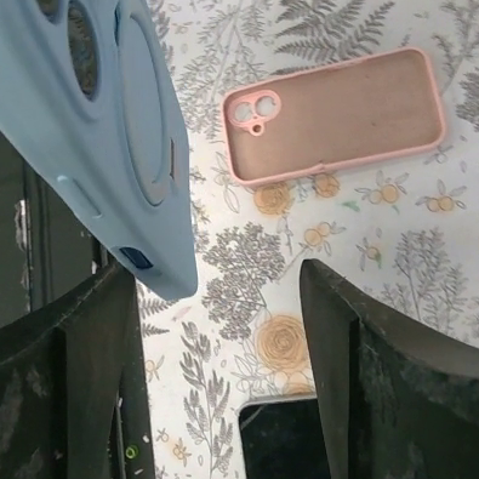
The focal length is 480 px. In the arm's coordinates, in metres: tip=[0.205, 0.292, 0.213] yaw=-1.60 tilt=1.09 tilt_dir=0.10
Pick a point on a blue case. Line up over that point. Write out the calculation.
Blue case: at (104, 138)
Where the gripper would land: (286, 292)
Error right in the picture ~ -0.003 m
Error up in the picture ~ 0.020 m
Picture right, in the arm's axes = (cos(yaw), sin(yaw)) = (cos(-1.60), sin(-1.60)) = (-0.029, -1.000)
Picture up, in the arm's axes = (-sin(yaw), cos(yaw)) = (1.000, -0.029)
Move = error right * picture right + error up * picture up = -0.003 * (-0.029, -1.000) + 0.020 * (1.000, -0.029) = (0.020, 0.002) m
Goal = tip + move = (0.205, 0.292) + (0.020, 0.002) = (0.225, 0.294) m
Distance to move = sqrt(0.020**2 + 0.002**2) = 0.02010 m
Lined up before the move (within 0.02 m)? 0.02010 >= 0.02, so no
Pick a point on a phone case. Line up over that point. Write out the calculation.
Phone case: at (357, 112)
Where the gripper would land: (286, 292)
Error right in the picture ~ 0.056 m
Error up in the picture ~ 0.126 m
Picture right, in the arm's axes = (cos(yaw), sin(yaw)) = (cos(-1.60), sin(-1.60)) = (-0.029, -1.000)
Picture up, in the arm's axes = (-sin(yaw), cos(yaw)) = (1.000, -0.029)
Move = error right * picture right + error up * picture up = 0.056 * (-0.029, -1.000) + 0.126 * (1.000, -0.029) = (0.124, -0.060) m
Goal = tip + move = (0.205, 0.292) + (0.124, -0.060) = (0.329, 0.232) m
Distance to move = sqrt(0.124**2 + (-0.060)**2) = 0.138 m
Lined up before the move (within 0.02 m)? 0.138 >= 0.02, so no
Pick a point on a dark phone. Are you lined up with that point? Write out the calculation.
Dark phone: at (281, 437)
Where the gripper would land: (286, 292)
Error right in the picture ~ -0.006 m
Error up in the picture ~ -0.096 m
Picture right, in the arm's axes = (cos(yaw), sin(yaw)) = (cos(-1.60), sin(-1.60)) = (-0.029, -1.000)
Picture up, in the arm's axes = (-sin(yaw), cos(yaw)) = (1.000, -0.029)
Move = error right * picture right + error up * picture up = -0.006 * (-0.029, -1.000) + (-0.096) * (1.000, -0.029) = (-0.096, 0.009) m
Goal = tip + move = (0.205, 0.292) + (-0.096, 0.009) = (0.109, 0.301) m
Distance to move = sqrt((-0.096)**2 + 0.009**2) = 0.096 m
Lined up (within 0.02 m)? 0.096 >= 0.02, so no
